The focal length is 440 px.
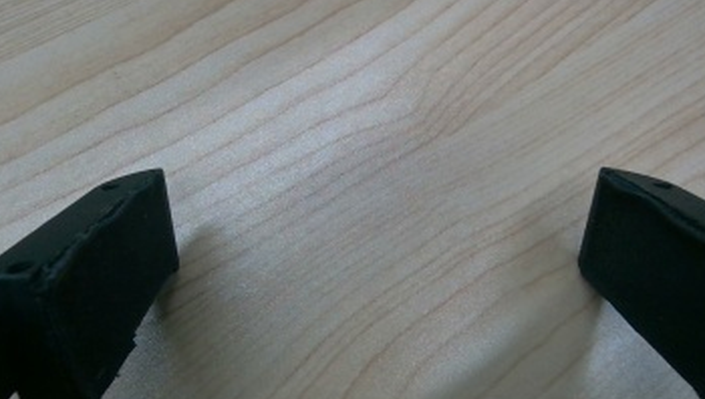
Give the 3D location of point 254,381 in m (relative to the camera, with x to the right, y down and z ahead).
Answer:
(-0.020, 0.038, 0.090)

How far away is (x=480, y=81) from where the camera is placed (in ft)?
0.39

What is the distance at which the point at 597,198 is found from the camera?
0.08 metres

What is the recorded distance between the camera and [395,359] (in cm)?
9.2

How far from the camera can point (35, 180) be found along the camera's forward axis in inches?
4.16

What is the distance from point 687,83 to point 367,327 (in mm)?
111

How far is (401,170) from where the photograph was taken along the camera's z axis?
4.28 inches

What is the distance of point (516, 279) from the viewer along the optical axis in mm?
99

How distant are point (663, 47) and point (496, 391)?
0.11m

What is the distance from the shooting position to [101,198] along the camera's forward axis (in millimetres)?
74

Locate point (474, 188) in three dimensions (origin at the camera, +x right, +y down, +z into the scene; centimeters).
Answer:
(3.0, -0.3, 10.7)

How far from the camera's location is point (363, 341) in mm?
93

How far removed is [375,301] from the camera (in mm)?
97

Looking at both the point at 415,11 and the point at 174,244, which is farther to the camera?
the point at 415,11

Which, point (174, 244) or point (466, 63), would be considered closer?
point (174, 244)

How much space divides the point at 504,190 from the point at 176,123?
0.278 ft

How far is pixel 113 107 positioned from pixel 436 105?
0.278ft

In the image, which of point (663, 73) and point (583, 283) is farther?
point (663, 73)

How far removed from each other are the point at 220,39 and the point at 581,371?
12.2 cm

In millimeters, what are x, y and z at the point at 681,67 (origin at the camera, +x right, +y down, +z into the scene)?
(93, -37, 123)

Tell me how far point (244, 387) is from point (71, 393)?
36 millimetres
